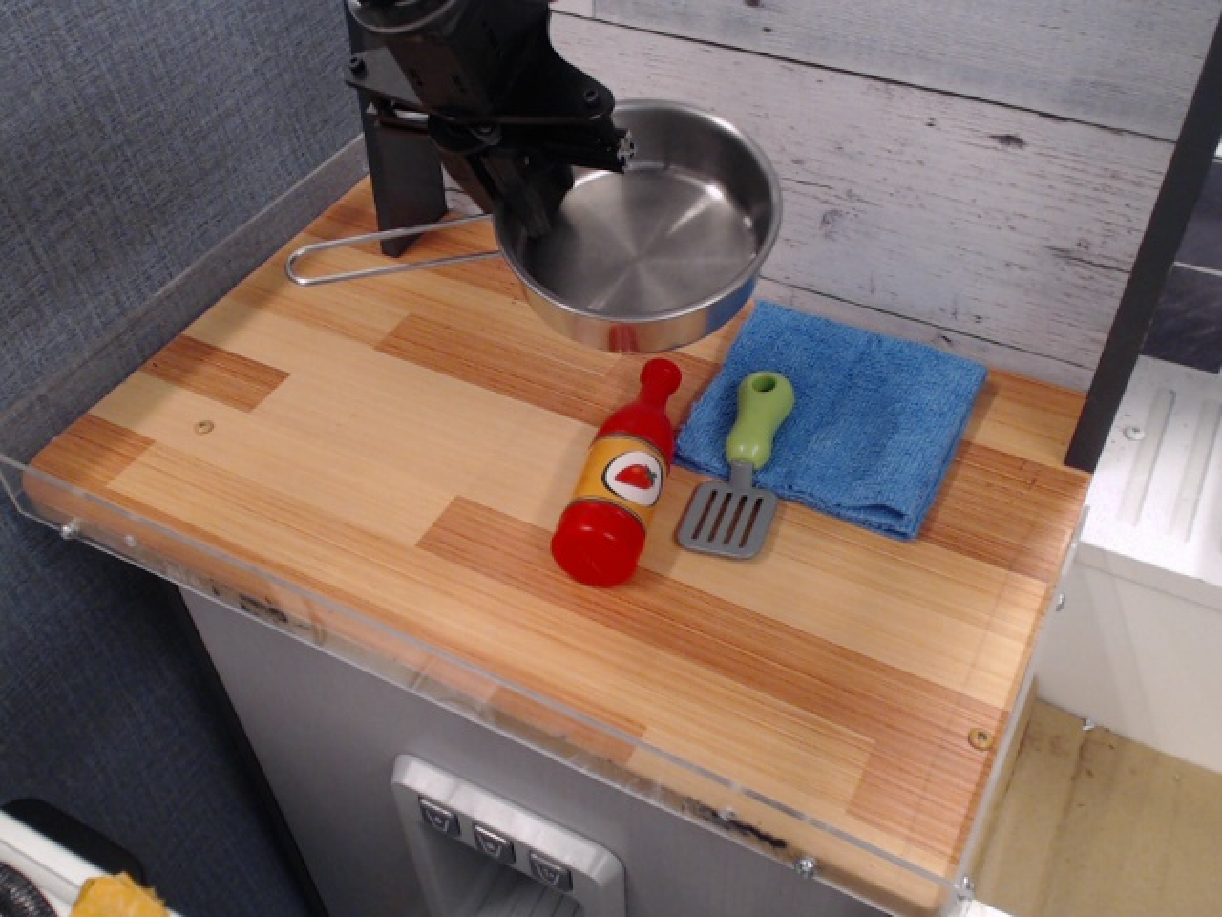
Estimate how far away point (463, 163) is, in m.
0.402
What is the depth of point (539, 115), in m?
0.366
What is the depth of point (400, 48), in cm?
35.7
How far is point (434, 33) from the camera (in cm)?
34.2
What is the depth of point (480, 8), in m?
0.352
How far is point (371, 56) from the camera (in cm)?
39.9
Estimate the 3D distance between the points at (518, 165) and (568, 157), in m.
0.017
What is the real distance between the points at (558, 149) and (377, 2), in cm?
7.8
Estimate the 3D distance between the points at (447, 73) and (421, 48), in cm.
1.1
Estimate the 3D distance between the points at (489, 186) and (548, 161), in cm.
3.2
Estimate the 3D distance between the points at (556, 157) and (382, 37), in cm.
7.5
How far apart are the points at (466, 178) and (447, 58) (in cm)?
6.4
